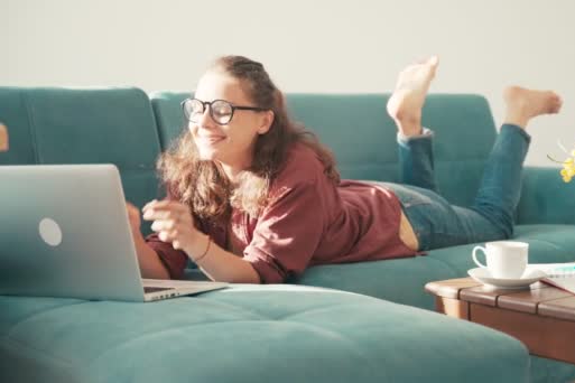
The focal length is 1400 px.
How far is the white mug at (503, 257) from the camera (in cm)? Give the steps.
Edge pixels: (472, 258), (528, 260)
Real size ≈ 10.3 cm
Size in pixels = √((528 - 472)² + (260 - 258)²) = 56 px
Depth = focal length × real size / size in pixels = 1400 × 10.3 / 56 = 257.5 cm
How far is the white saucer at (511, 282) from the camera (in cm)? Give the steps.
Edge pixels: (467, 274), (544, 276)
Real size ≈ 14.1 cm
Size in pixels = √((544 - 467)² + (276 - 274)²) = 77 px
Depth = focal length × real size / size in pixels = 1400 × 14.1 / 77 = 256.4 cm
